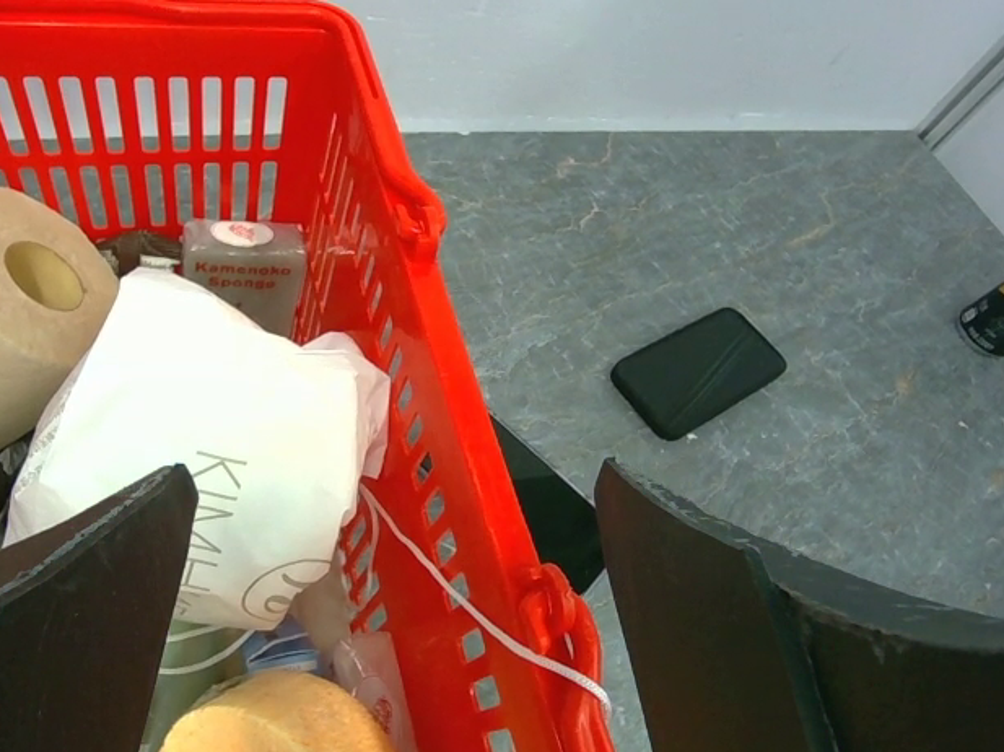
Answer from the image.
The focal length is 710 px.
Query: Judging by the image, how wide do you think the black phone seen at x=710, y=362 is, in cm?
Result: 7.5
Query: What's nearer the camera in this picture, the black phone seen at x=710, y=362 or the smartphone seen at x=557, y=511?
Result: smartphone
